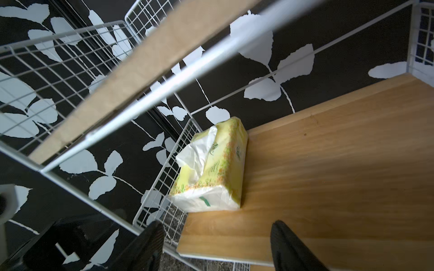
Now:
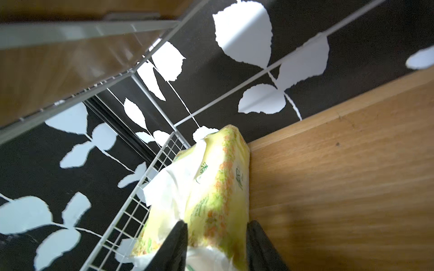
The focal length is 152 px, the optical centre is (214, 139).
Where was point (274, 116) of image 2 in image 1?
[273, 104]
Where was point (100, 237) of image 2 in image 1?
[130, 186]
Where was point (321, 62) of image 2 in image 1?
[309, 66]
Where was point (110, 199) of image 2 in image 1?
[137, 158]
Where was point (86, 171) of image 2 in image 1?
[118, 134]
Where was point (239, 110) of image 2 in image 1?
[245, 96]
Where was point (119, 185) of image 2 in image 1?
[144, 149]
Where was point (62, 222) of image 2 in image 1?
[104, 171]
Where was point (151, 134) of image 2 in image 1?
[170, 109]
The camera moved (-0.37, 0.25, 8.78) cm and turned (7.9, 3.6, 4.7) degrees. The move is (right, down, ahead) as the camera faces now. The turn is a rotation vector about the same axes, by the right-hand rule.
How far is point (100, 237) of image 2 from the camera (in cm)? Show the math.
Match in image 1: (130, 186)
Lens distortion: small, but non-square pixels can throw off triangulation
Depth by eye ≈ 45.7 cm
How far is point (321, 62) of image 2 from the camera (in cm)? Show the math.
Match in image 1: (309, 66)
Lens distortion: small, but non-square pixels can throw off triangulation
Depth by eye ≈ 20.2 cm
